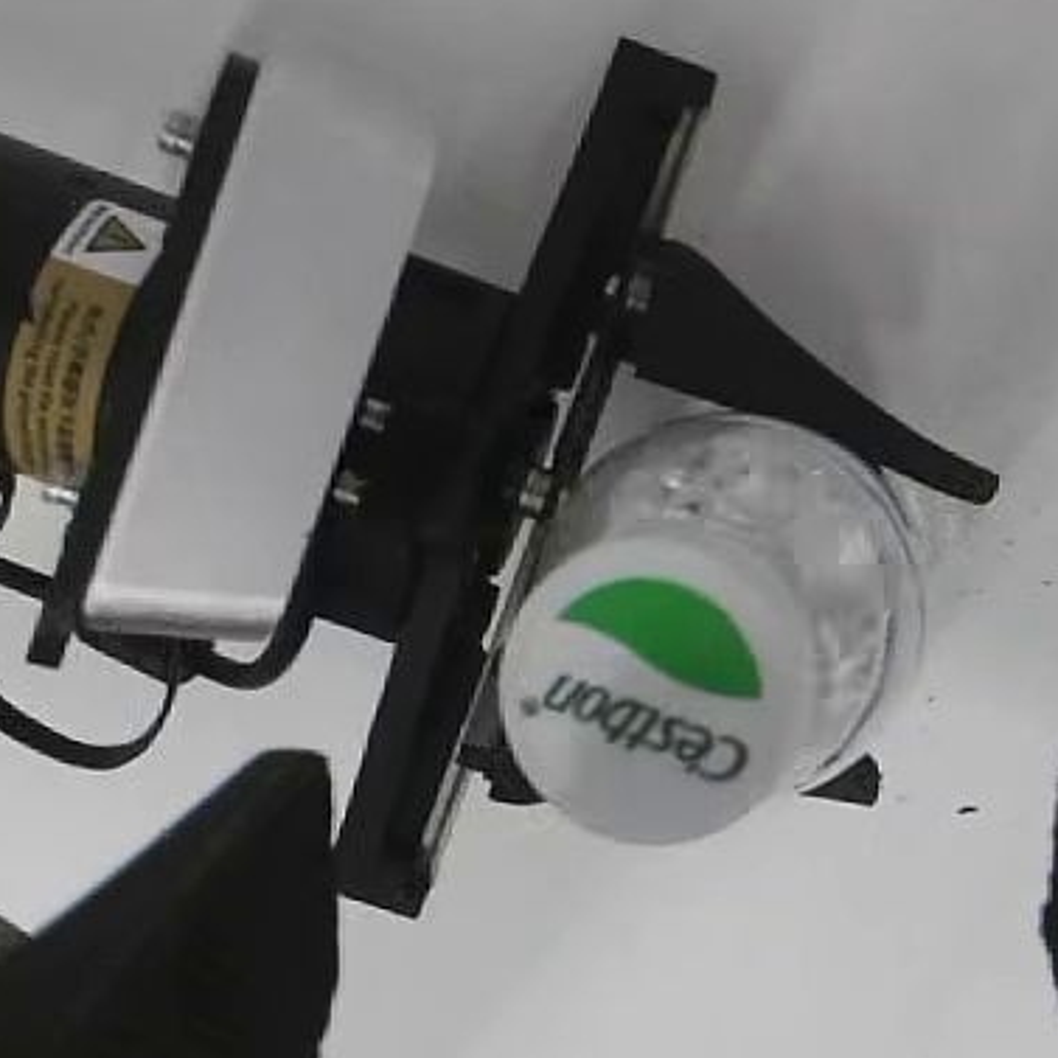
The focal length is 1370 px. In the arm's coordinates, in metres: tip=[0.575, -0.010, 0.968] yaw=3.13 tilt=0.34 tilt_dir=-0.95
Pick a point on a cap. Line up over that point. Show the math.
Cap: pixel (638, 697)
Where the gripper would land: (725, 792)
Error right in the image: about -0.009 m
Error up in the image: about 0.010 m
Image right, in the arm's axes = (cos(yaw), sin(yaw)) = (cos(3.13), sin(3.13)) = (-1.000, 0.012)
Image up, in the arm's axes = (-sin(yaw), cos(yaw)) = (-0.012, -1.000)
Move = error right * image right + error up * image up = -0.009 * (-1.000, 0.012) + 0.010 * (-0.012, -1.000) = (0.009, -0.010) m
Target = tip + move = (0.575, -0.010) + (0.009, -0.010) = (0.584, -0.020) m
Distance to move = sqrt(0.009^2 + (-0.010)^2) = 0.013 m
Lined up before moving (within 0.02 m)? 0.013 < 0.02, so yes
